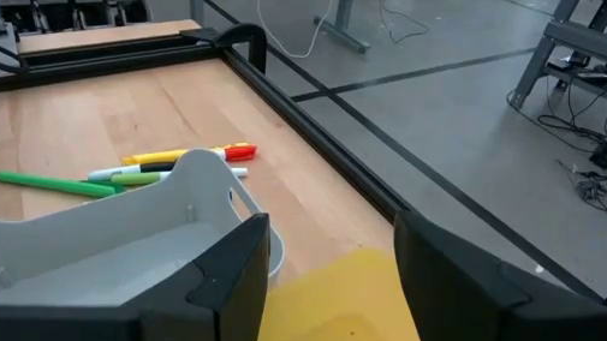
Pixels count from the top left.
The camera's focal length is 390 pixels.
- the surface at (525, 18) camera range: 3.96 metres
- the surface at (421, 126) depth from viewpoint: 2.19 metres
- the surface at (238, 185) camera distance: 0.29 metres
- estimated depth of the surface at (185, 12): 2.78 metres
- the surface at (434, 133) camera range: 2.14 metres
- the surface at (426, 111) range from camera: 2.32 metres
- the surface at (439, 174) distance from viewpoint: 1.87 metres
